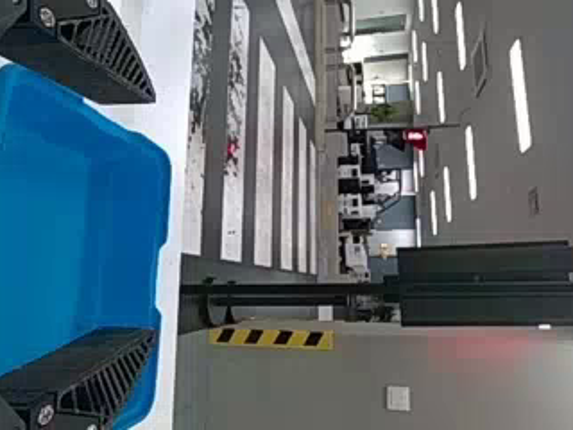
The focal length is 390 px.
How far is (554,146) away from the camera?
3323 mm

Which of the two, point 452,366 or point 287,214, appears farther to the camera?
point 287,214

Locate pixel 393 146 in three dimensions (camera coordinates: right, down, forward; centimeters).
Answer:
(195.1, -126.4, 705.6)

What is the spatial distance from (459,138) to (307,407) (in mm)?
4800

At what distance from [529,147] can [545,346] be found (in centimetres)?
243.0

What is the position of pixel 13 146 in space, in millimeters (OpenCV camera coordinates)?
(-259, -66, 372)

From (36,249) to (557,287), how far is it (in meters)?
1.679

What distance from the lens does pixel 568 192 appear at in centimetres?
309.9

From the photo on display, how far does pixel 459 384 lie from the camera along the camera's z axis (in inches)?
82.07

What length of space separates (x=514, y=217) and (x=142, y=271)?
4.383 metres

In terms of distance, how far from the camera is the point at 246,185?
10.713 ft

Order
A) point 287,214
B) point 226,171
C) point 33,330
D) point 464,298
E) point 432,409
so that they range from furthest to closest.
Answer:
point 287,214
point 226,171
point 432,409
point 464,298
point 33,330

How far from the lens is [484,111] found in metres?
4.829

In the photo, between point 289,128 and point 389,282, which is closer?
point 389,282

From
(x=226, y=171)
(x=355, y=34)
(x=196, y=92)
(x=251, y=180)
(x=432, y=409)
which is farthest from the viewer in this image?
(x=355, y=34)

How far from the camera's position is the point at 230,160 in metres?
2.942

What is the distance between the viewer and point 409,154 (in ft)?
23.272

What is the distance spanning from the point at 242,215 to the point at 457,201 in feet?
12.766

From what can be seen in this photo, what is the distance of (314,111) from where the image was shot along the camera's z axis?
20.785 feet

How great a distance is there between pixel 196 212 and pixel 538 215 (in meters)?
3.144

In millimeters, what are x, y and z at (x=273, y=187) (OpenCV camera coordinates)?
(-136, -287, 4016)

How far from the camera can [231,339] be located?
2451 mm

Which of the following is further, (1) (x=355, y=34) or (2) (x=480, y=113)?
(1) (x=355, y=34)
